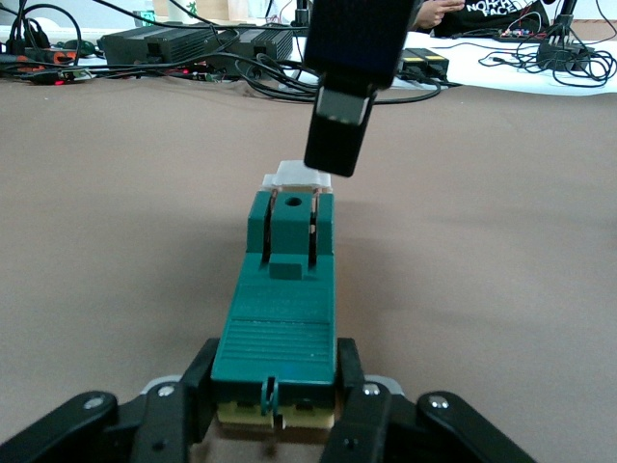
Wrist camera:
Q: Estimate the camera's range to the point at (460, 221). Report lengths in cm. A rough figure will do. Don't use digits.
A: twenty-six centimetres
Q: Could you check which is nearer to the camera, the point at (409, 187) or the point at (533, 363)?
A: the point at (533, 363)
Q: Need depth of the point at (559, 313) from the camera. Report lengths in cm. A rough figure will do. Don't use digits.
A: nineteen centimetres
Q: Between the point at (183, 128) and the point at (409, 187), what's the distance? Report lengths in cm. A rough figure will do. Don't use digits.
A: twenty-six centimetres
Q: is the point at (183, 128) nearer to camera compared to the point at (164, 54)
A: yes
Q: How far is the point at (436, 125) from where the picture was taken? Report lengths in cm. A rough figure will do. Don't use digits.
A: forty-three centimetres
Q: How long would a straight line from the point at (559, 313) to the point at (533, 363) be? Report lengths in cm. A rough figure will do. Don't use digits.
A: four centimetres
